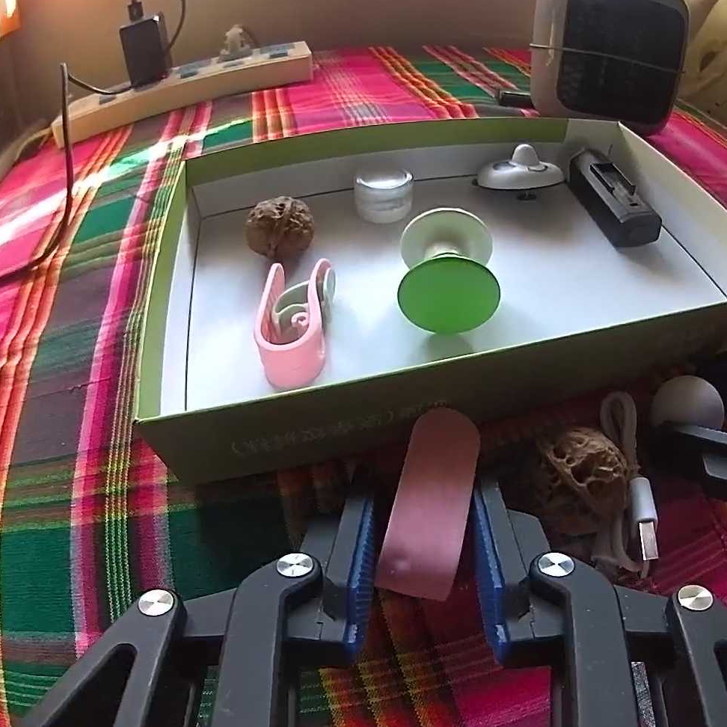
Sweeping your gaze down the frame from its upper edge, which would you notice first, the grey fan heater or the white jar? the grey fan heater
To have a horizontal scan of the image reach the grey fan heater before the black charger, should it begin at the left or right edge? right
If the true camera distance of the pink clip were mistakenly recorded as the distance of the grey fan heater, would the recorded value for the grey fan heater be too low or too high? too low
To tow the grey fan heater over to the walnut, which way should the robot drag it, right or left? left
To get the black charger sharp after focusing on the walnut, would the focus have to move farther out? yes
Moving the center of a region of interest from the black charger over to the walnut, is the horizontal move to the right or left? right
